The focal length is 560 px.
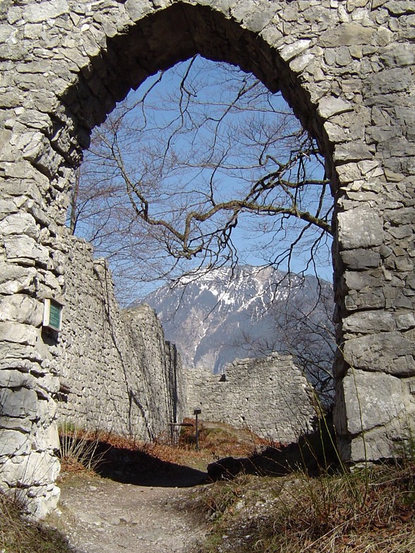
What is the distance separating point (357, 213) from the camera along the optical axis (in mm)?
4389

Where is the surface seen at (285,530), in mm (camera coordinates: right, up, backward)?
(513, -1661, -3666)

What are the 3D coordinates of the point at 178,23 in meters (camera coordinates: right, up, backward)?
(-0.27, 2.37, -5.21)

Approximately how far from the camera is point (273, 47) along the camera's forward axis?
4762mm

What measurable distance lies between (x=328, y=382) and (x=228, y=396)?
1092cm

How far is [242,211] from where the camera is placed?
9.99 metres

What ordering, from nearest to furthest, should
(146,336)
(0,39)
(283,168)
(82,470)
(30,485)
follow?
(30,485) → (0,39) → (82,470) → (283,168) → (146,336)

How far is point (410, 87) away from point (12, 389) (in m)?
4.01

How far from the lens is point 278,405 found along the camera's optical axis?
19737mm

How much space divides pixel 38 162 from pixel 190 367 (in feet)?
64.7

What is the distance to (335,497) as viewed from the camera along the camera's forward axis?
11.8 ft

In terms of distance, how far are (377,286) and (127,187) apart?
6.85 m

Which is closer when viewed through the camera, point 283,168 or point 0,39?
point 0,39

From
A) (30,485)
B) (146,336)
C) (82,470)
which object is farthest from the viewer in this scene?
(146,336)

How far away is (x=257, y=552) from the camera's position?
144 inches

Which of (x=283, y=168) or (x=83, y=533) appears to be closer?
(x=83, y=533)

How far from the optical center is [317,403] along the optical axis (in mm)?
3831

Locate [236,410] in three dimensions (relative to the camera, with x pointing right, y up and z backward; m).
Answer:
(1.10, -5.00, -20.85)

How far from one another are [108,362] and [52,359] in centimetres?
712

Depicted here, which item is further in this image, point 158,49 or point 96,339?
point 96,339

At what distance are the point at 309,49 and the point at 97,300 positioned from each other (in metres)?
7.82

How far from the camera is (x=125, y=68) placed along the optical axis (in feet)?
17.8

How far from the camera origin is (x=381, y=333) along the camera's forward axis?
4.12m
